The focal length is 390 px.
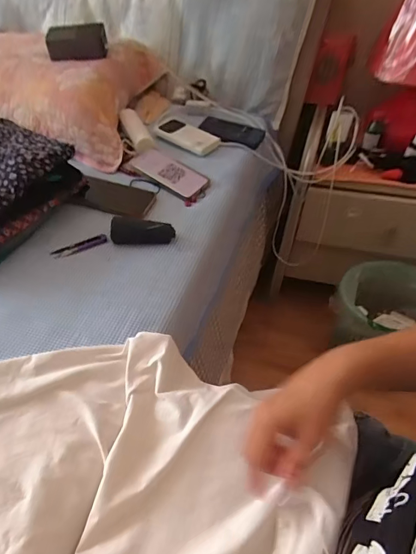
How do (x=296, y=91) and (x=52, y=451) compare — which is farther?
(x=296, y=91)

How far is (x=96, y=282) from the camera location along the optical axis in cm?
62.3

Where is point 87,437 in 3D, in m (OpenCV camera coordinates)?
(-0.147, 0.200, 0.422)

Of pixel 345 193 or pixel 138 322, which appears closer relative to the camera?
pixel 138 322

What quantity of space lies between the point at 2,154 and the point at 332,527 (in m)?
0.738

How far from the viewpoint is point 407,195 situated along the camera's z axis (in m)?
1.051

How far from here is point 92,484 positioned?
0.389m

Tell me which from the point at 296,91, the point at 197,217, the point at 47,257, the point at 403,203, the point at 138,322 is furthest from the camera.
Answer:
the point at 296,91

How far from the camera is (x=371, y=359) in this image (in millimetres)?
387

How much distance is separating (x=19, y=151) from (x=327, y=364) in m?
0.615

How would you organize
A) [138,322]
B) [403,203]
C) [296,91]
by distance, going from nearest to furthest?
[138,322] < [403,203] < [296,91]

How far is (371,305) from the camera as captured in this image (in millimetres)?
1137

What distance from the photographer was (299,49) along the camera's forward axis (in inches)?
43.53

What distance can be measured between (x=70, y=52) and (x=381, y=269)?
895mm

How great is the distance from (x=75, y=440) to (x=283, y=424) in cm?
24.2

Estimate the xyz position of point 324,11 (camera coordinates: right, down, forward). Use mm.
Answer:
(241, -567, 1118)

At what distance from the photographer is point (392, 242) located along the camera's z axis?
1106mm

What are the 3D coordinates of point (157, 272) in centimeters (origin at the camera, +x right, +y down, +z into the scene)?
(-9.1, 0.8, 65.6)

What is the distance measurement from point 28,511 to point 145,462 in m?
0.138

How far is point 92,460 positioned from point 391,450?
1.130ft

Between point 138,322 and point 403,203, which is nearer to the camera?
point 138,322

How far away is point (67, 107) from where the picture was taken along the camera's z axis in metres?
0.860

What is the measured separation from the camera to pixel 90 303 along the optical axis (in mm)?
592
